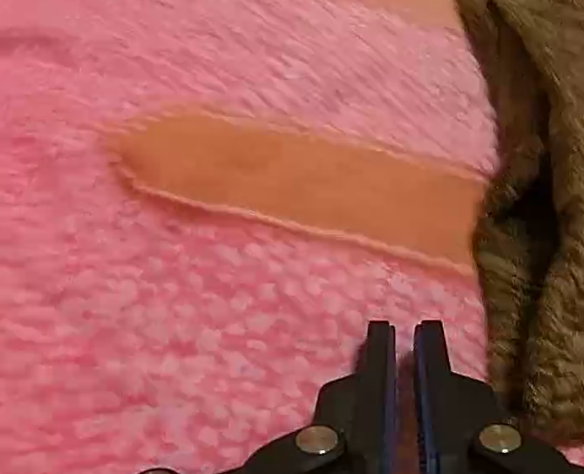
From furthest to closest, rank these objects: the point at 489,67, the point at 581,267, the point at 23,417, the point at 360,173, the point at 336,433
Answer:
the point at 489,67 > the point at 360,173 > the point at 581,267 > the point at 23,417 > the point at 336,433

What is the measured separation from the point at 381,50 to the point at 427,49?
21 mm

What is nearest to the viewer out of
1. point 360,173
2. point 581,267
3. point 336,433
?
point 336,433

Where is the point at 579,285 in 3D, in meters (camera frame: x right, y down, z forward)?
(0.084, 0.016, 0.136)

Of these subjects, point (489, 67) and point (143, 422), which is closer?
point (143, 422)

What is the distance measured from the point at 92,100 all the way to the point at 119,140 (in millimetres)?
23

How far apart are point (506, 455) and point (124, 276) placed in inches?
4.07

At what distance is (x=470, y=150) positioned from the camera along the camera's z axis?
0.17 meters

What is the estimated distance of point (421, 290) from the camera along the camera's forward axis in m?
0.14

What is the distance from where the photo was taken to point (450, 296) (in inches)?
5.59

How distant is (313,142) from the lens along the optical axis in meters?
0.17

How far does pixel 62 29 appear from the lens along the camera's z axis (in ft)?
0.61

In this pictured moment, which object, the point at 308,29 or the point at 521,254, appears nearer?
the point at 521,254

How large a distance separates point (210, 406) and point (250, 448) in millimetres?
14

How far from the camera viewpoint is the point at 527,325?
5.31 inches

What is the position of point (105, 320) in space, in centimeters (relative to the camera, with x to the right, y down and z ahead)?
(-4.9, 2.2, 12.8)

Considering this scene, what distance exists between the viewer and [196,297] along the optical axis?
13.5 centimetres

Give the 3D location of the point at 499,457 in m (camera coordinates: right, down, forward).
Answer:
(0.031, 0.036, 0.073)

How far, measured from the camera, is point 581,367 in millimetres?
123

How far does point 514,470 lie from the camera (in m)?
0.07

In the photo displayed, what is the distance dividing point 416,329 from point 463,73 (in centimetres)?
12.2

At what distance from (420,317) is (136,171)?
9.4 cm

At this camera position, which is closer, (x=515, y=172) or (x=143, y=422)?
(x=143, y=422)
